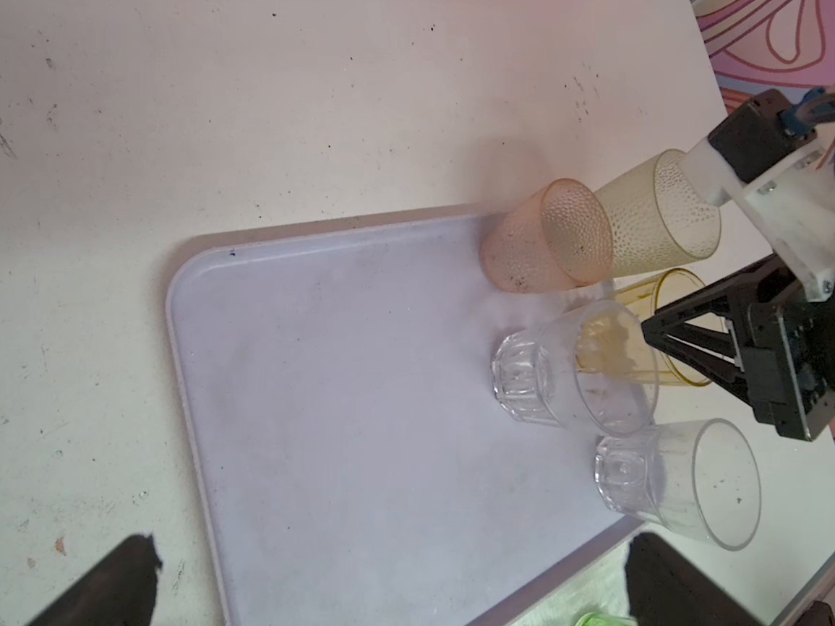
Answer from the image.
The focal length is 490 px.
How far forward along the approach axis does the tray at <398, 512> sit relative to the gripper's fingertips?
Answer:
16.3cm.
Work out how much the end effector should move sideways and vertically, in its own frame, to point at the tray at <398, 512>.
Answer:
Right by 0.9cm, down by 17.8cm.
